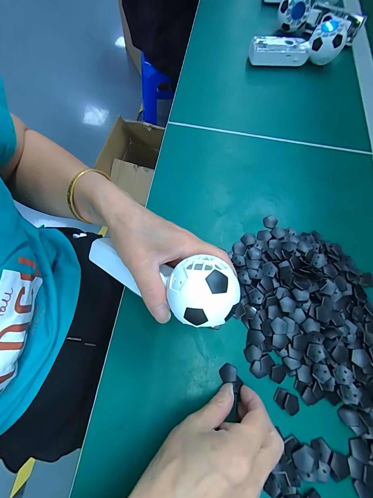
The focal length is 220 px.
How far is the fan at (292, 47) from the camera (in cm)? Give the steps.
Opposite edges: (249, 60), (347, 37)
Physical span ≈ 19.4 cm
Span in the image = √((347 - 249)² + (60 - 37)²) = 101 px
Distance = focal length × physical span / span in the image = 220 × 19.4 / 101 = 42.3 cm
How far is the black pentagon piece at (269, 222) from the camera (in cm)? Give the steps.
Opposite edges: (263, 222), (277, 222)
Physical span ≈ 2.1 cm
Span in the image = 277 - 263 = 14 px
Distance = focal length × physical span / span in the image = 220 × 2.1 / 14 = 33.0 cm
